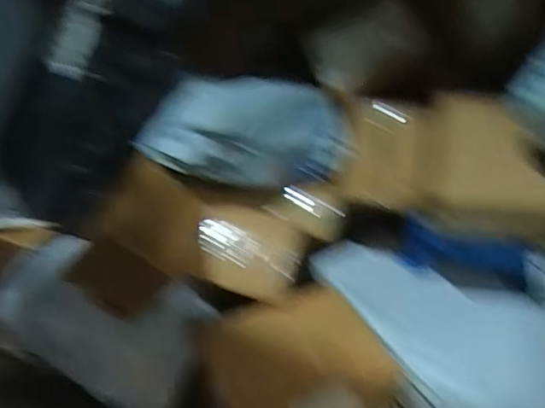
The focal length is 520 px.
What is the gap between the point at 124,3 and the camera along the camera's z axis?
0.61 m

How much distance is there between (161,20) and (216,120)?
138 millimetres

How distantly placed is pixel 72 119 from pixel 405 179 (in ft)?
1.42

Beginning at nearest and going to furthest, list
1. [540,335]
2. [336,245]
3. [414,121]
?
[540,335] < [414,121] < [336,245]

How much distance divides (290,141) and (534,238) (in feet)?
1.01

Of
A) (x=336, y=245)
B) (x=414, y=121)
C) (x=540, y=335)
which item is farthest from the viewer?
(x=336, y=245)

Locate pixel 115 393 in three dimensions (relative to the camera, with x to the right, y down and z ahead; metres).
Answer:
(-0.187, 0.226, 0.617)

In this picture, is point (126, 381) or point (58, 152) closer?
point (126, 381)

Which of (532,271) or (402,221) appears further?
(402,221)

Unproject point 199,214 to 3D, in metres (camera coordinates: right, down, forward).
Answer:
(-0.096, 0.014, 0.681)

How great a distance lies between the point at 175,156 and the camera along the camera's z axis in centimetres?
63.5

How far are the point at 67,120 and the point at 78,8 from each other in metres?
0.14

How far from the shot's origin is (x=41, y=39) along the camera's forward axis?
71.0 centimetres

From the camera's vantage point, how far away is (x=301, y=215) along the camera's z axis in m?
0.70

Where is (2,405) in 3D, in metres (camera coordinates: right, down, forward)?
(-0.314, 0.235, 0.605)

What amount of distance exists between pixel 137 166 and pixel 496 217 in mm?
432

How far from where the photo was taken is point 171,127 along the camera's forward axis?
62.8cm

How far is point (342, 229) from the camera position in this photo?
729 millimetres

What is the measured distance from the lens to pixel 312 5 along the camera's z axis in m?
0.66

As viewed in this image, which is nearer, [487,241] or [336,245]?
[487,241]

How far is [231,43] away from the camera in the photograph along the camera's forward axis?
672mm

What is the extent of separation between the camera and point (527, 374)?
54.6cm

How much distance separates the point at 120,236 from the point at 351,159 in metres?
0.31
